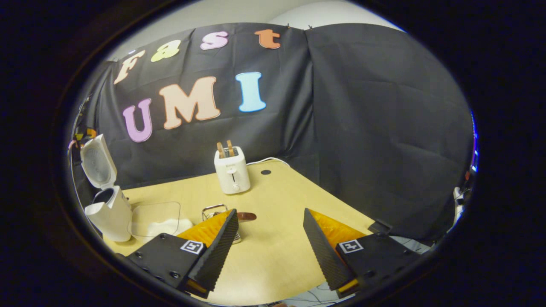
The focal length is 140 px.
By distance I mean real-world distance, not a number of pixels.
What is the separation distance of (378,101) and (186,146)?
122.1 cm

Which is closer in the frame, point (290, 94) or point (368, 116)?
point (368, 116)

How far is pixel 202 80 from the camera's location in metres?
0.679

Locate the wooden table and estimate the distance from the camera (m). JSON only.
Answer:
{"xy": [277, 256], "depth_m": 0.270}

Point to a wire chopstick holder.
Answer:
(214, 209)

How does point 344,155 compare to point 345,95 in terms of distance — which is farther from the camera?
point 344,155

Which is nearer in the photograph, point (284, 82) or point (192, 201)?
point (192, 201)

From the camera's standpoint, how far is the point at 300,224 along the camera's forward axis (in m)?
0.381

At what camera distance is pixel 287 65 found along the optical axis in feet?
2.642

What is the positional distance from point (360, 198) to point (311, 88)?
0.984 metres

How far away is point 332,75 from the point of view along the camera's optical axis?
28.60 inches

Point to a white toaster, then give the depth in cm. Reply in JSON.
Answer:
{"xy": [231, 172], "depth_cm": 51.5}

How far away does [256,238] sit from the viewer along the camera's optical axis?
0.336 metres

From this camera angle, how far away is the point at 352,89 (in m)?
0.649

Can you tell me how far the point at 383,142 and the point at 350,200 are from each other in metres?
0.536

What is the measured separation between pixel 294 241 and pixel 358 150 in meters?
0.726

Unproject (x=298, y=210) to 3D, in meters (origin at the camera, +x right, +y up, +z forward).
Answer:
(0.093, -0.215, 0.450)

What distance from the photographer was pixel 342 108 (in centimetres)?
76.5

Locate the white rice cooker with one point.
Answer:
(111, 211)

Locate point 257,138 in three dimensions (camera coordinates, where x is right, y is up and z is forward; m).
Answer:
(-0.098, 0.142, 0.908)

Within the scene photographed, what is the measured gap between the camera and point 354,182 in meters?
0.817

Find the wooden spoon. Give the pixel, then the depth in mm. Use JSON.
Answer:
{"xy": [246, 216], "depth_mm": 256}
